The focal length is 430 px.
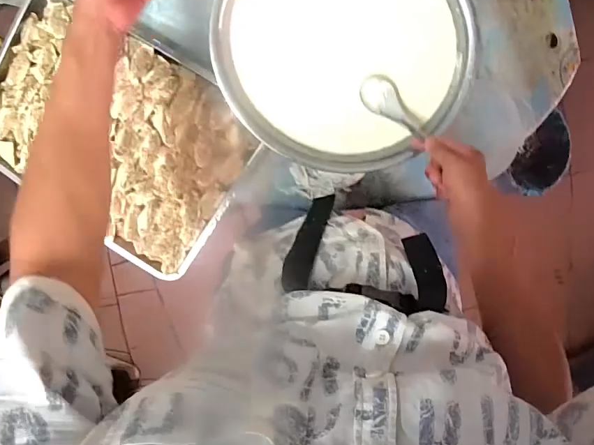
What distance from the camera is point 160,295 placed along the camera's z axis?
5.196ft

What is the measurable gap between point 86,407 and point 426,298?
296 millimetres

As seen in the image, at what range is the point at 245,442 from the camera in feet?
0.73

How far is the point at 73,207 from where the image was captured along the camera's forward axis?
13.04 inches

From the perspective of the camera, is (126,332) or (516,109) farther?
(126,332)

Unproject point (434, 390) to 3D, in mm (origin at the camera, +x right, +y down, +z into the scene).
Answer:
(101, 119, 279)

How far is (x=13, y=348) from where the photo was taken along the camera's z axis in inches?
8.76

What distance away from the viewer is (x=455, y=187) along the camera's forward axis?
47.2 centimetres

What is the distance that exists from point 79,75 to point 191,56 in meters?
0.32

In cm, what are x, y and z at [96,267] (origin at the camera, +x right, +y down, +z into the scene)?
(-17.7, 4.2, 35.2)

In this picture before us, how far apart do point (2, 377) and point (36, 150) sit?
0.675 ft

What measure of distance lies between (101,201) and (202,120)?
304mm

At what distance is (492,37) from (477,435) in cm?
62.8

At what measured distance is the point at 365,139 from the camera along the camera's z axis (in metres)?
1.02

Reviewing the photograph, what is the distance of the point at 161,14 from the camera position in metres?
0.60

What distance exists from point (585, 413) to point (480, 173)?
0.29m

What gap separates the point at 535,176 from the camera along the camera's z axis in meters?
1.15

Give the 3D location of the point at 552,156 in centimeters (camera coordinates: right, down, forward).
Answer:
(84.1, -20.2, 120.9)

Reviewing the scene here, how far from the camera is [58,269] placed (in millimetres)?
318
